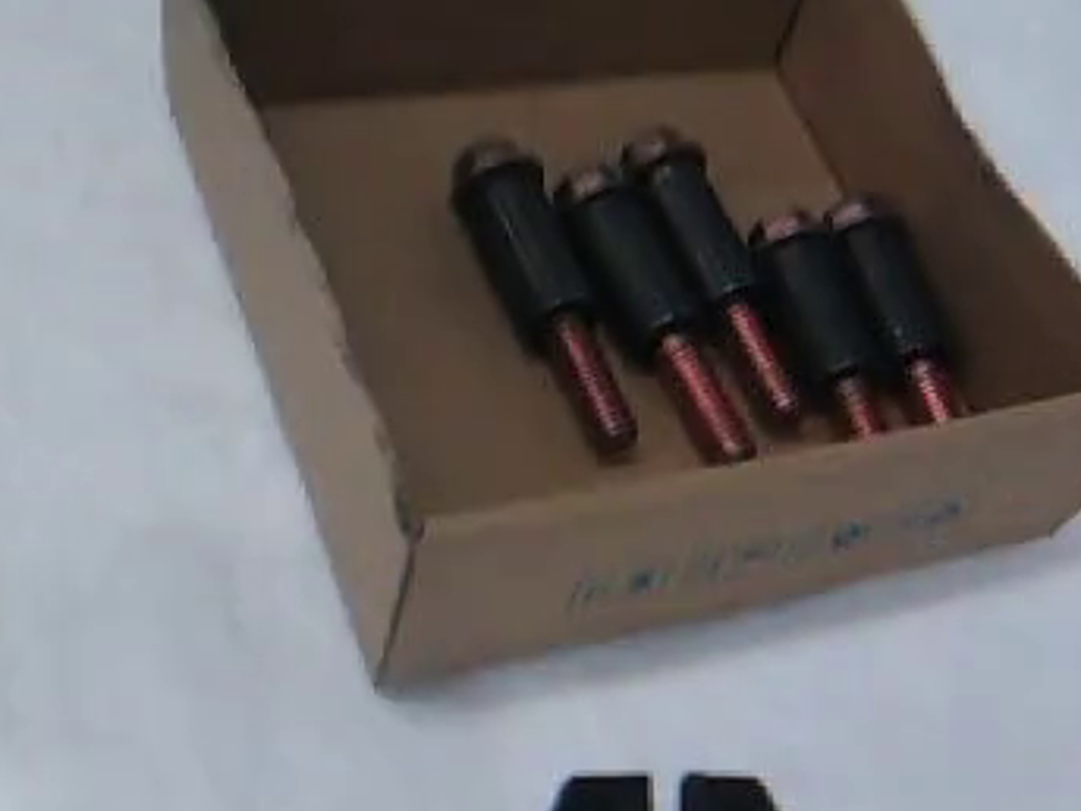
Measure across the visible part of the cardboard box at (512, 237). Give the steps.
Actual size ~ 16.8 cm
Edges: (244, 303), (964, 126)
Size in the image = sqrt((964 - 244)**2 + (303 - 126)**2) = 741 px
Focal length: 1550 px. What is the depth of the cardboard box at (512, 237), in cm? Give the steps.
Depth = focal length * actual size / size in the image = 1550 * 16.8 / 741 = 35.1 cm
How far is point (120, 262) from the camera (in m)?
0.351
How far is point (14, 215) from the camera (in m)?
0.351
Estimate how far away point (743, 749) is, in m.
0.324
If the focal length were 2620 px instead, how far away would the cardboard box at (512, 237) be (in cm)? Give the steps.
Depth = focal length * actual size / size in the image = 2620 * 16.8 / 741 = 59.4 cm
